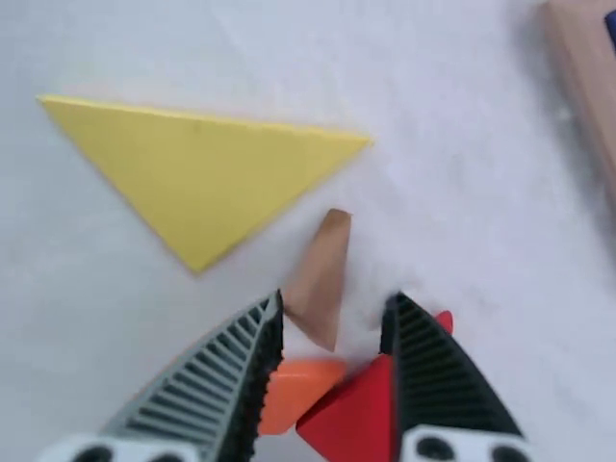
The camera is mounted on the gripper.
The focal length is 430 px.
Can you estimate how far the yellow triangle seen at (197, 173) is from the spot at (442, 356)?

Around 3.3 in, point to point.

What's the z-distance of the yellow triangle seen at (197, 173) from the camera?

Close to 5.2 in.

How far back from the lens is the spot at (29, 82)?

Its depth is about 5.3 in.

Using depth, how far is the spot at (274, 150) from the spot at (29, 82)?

I'd say 3.2 in.

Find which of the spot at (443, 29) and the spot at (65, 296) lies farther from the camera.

The spot at (65, 296) is deeper.

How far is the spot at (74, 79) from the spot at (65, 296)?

approx 3.0 in

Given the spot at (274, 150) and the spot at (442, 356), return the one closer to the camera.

The spot at (442, 356) is in front.

